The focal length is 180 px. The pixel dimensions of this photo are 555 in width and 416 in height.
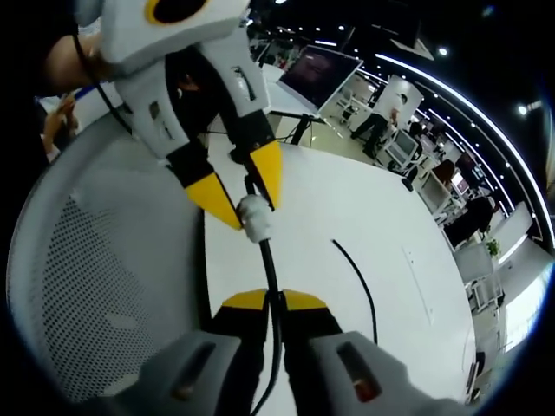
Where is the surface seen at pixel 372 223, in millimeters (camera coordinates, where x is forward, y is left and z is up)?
(503, -291, -41)

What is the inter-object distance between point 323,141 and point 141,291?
10.205 feet

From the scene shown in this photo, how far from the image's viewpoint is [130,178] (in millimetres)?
302

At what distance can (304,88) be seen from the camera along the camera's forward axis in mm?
527

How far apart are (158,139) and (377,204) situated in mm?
663

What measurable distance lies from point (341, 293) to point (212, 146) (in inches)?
19.08

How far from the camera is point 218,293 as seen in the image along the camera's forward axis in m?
0.248

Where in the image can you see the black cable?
[270,261]

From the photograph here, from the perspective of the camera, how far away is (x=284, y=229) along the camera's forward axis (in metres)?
0.374

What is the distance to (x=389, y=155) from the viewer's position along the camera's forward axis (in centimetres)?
254.1

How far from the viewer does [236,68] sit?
83 mm

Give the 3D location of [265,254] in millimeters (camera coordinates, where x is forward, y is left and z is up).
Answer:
(111, 7, -28)

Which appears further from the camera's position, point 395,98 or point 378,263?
point 395,98

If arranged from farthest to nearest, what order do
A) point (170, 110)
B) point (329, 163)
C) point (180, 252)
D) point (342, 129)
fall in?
1. point (342, 129)
2. point (329, 163)
3. point (180, 252)
4. point (170, 110)

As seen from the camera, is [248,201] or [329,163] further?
[329,163]

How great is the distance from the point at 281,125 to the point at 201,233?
76.92 inches

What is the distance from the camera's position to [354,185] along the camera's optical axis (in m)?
0.610

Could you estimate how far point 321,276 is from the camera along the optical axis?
1.087ft
